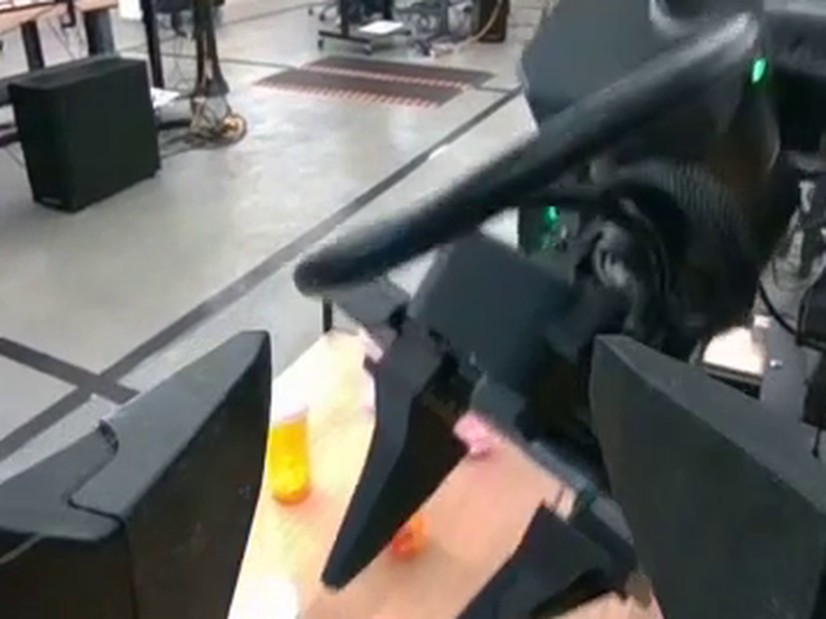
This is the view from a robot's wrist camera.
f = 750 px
Prompt: Scrolling through this picture from its lower end, which of the white cap near x=258, y=594 or the yellow medicine bottle near x=288, y=446 do you come across first?
Response: the white cap

Prompt: To centre the yellow medicine bottle near x=288, y=446 in the photo, should the camera be panned left or right?
Response: left

